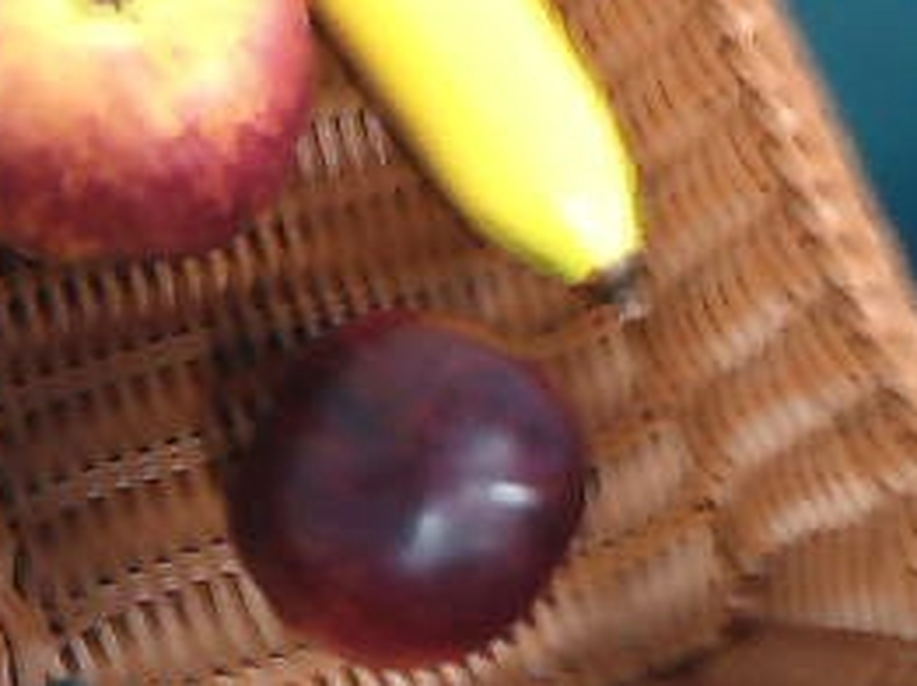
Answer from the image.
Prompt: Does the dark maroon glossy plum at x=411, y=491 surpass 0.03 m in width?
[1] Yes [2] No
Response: 1

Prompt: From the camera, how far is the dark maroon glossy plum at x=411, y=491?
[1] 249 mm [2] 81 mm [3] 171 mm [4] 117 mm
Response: 1

